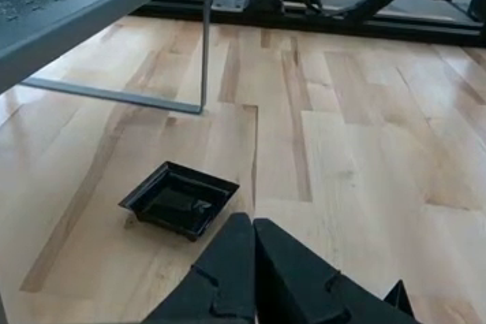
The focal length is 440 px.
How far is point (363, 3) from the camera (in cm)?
76.9
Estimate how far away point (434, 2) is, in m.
0.949
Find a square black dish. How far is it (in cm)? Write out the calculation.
Pixel: (178, 200)
Edge pixels: (140, 183), (218, 213)
Apparent size = sqrt((218 - 140)**2 + (213 - 183)**2) = 84 px
Physical size ~ 6.2 cm
Depth = focal length * physical size / apparent size = 440 * 6.2 / 84 = 32.5 cm
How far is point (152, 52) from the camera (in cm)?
59.9
